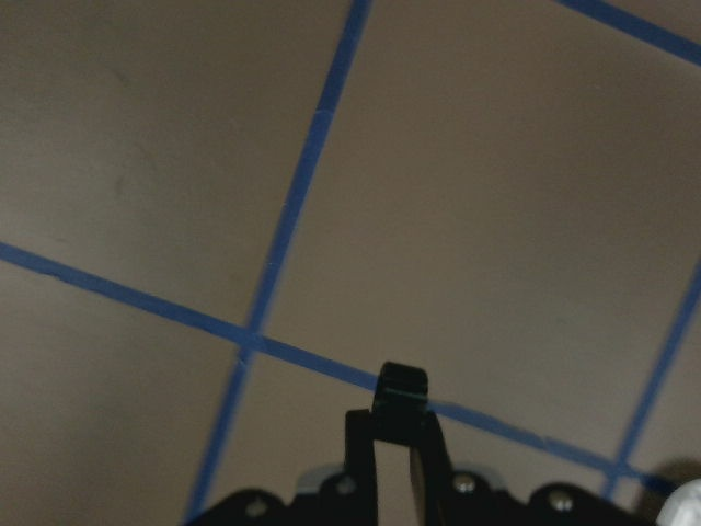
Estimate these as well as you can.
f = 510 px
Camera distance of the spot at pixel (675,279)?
Around 0.300 m.
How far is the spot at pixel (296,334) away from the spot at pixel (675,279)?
Around 0.226 m.
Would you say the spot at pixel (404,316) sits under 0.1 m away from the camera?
No.
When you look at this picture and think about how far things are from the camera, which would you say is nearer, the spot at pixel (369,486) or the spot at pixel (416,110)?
The spot at pixel (369,486).
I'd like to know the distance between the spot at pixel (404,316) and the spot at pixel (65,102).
Around 0.222 m.
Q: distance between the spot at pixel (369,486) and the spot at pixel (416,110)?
Around 0.214 m.
